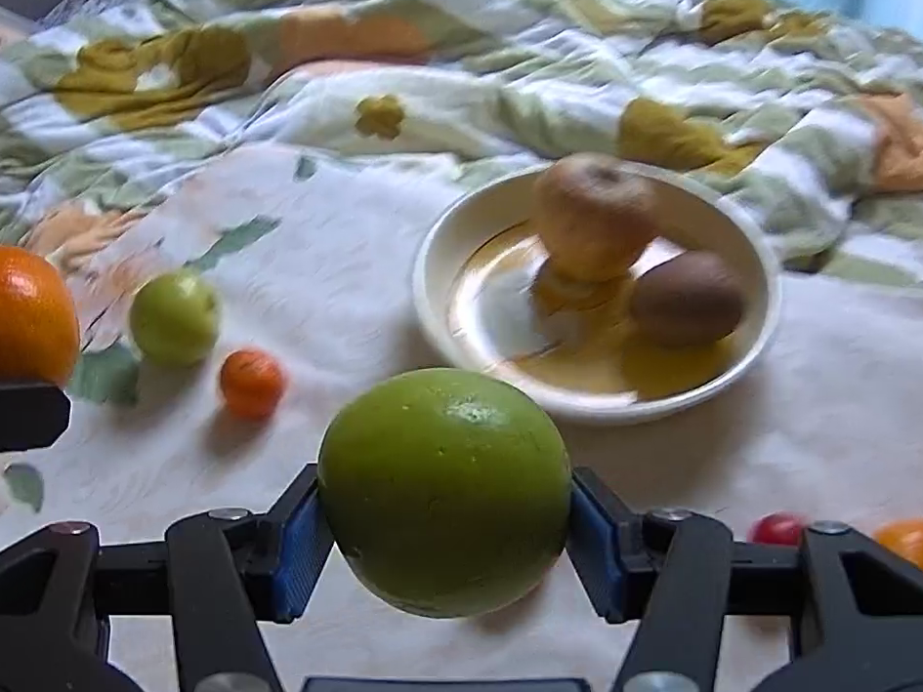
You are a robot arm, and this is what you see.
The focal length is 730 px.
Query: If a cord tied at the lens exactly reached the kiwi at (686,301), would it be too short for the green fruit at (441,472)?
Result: No.
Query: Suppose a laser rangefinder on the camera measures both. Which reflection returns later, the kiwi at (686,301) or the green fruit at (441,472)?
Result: The kiwi.
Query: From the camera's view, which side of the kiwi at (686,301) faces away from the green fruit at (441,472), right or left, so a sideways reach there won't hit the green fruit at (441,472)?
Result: Right.
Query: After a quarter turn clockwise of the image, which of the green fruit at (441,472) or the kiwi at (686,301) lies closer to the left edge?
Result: The green fruit.
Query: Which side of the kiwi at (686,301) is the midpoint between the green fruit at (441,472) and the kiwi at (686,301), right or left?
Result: Left.
